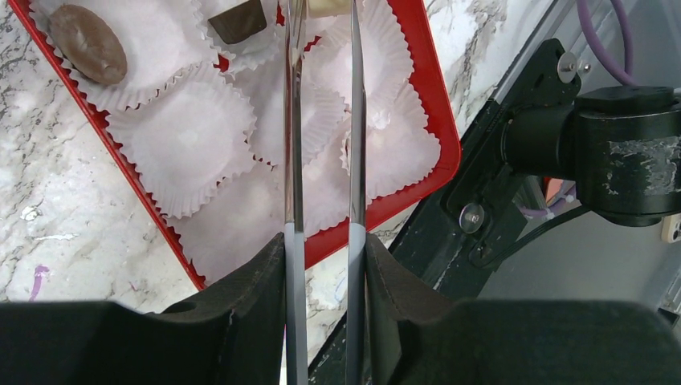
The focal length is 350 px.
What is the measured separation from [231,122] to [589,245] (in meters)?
0.452

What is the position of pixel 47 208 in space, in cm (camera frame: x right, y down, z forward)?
(-16.3, 0.7, 18.9)

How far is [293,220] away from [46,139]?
0.155m

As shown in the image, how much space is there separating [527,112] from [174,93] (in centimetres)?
28.1

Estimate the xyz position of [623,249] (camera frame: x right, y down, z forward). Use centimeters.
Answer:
(38.5, 7.2, 47.3)

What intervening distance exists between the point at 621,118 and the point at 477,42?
134 mm

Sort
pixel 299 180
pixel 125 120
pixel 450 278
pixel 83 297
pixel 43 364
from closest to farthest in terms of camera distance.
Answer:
pixel 43 364
pixel 299 180
pixel 125 120
pixel 83 297
pixel 450 278

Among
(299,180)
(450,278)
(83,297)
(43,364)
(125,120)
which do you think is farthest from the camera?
(450,278)

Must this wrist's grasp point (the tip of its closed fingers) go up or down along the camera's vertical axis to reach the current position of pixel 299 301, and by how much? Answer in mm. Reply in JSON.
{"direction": "down", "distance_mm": 18}

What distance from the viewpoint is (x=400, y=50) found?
23.3 centimetres

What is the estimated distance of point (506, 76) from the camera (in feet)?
1.051

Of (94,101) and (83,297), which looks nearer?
(94,101)

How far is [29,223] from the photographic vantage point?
0.186 m

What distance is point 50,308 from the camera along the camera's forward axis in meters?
0.034

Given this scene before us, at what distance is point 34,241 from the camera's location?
18.9 centimetres

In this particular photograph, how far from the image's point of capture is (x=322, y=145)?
22.4cm

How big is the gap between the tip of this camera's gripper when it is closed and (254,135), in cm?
9.8

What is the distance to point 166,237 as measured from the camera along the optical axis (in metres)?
0.169

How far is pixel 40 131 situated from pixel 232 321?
193mm

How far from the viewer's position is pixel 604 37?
1.208 feet

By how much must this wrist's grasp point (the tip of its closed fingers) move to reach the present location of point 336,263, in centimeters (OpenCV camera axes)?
(0.1, 3.4, 12.8)

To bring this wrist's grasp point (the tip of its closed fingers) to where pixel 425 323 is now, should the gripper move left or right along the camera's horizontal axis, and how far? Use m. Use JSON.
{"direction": "right", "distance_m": 0.017}

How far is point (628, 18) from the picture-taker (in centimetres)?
38.1

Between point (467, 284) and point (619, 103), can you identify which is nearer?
point (619, 103)

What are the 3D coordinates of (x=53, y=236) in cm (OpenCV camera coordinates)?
(-16.2, 2.2, 19.2)

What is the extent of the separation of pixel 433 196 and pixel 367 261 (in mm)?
207

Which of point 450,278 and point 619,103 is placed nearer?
point 619,103
